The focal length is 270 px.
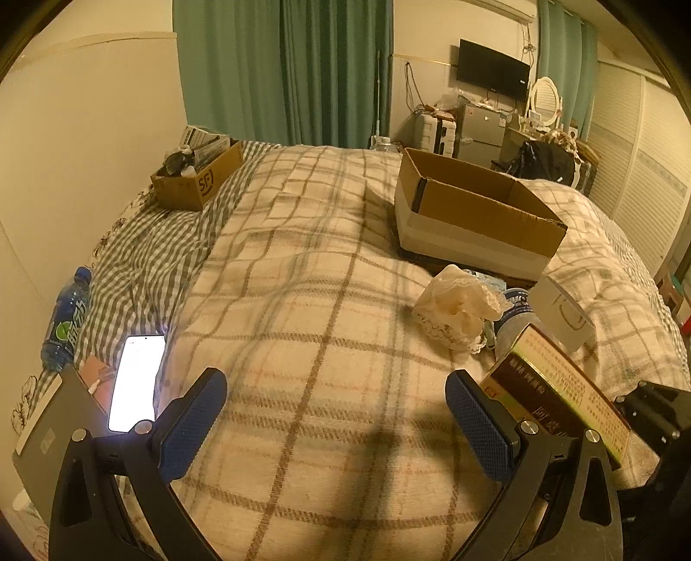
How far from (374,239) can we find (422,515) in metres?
0.270

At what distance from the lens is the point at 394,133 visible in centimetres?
202.5

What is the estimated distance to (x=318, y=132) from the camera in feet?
6.851

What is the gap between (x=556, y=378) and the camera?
9.1 centimetres

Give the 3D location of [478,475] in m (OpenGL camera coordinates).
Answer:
(0.082, -0.103, -0.109)

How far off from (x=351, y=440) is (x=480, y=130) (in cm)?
225.9

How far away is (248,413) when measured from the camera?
0.125 m

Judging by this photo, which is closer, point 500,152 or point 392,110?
point 500,152

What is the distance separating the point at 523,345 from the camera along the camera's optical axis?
0.346 ft

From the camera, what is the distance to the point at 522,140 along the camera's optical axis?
150.5 centimetres

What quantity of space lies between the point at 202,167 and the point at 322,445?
0.585m

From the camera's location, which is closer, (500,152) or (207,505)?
(207,505)

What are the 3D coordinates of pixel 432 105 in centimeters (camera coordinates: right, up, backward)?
(83.8, 163.7, -174.5)

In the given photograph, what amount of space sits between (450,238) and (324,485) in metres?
0.261

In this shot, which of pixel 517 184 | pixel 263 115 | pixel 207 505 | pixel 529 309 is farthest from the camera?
pixel 263 115

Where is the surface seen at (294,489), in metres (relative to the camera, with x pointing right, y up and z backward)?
(-0.019, -0.092, -0.100)

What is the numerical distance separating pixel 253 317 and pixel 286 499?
0.406ft

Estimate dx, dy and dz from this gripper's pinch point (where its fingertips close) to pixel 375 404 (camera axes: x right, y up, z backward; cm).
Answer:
(2.2, -2.4, -0.3)

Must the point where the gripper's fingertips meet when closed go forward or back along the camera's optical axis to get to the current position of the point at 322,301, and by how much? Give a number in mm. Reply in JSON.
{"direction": "forward", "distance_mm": 55}

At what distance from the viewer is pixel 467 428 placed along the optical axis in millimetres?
82

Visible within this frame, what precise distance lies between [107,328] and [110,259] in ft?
0.583

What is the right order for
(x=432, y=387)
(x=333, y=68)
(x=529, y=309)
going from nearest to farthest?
(x=432, y=387) → (x=529, y=309) → (x=333, y=68)

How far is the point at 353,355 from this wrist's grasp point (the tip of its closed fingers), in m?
0.026

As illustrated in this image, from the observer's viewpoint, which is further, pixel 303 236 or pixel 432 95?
pixel 432 95

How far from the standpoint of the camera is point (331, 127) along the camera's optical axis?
6.707 ft

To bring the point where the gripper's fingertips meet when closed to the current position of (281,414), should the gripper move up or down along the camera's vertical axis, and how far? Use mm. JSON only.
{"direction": "down", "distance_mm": 27}

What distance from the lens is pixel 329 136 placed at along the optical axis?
6.939 feet
